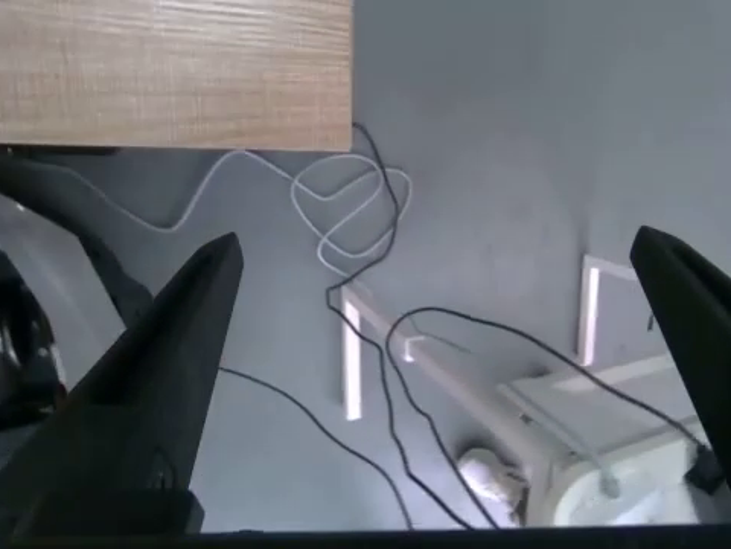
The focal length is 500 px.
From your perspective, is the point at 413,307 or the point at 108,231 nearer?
the point at 108,231

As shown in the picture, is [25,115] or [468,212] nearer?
[25,115]

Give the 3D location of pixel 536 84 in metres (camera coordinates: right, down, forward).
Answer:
(0.439, -0.485, 1.235)

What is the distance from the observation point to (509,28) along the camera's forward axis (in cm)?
117.7

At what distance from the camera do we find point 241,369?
114.2 centimetres

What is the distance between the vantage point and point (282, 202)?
1083 millimetres

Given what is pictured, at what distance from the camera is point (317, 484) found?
1283 mm

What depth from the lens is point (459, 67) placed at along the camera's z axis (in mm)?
1154

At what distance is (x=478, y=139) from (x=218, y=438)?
94.3cm

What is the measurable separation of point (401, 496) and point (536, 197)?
906 mm

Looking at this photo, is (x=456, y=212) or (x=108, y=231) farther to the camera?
(x=456, y=212)

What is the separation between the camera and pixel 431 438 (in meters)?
1.402

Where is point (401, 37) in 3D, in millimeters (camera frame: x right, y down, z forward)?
(82, -527, 1093)

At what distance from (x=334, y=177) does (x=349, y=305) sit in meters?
0.301

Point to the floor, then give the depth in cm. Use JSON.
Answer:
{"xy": [521, 182], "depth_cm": 128.7}

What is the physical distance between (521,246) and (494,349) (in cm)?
30.3

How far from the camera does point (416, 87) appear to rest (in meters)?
1.129

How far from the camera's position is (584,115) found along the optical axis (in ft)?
4.301
